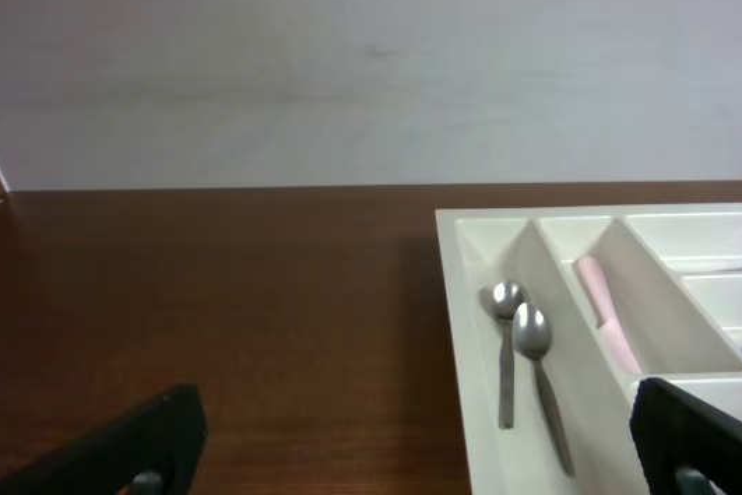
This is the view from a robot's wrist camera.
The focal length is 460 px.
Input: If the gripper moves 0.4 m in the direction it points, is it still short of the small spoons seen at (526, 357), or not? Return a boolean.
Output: false
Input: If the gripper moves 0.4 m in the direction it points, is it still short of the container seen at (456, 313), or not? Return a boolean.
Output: false
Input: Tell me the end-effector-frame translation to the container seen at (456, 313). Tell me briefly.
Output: Shift 0.024 m right, 0.107 m down and 0.188 m forward.
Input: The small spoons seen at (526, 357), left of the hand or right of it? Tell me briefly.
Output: I'd say right.
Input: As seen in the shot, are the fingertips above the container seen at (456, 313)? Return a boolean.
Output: False.
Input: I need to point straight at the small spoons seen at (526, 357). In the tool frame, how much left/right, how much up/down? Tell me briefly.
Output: It's 0.078 m right and 0.152 m down.
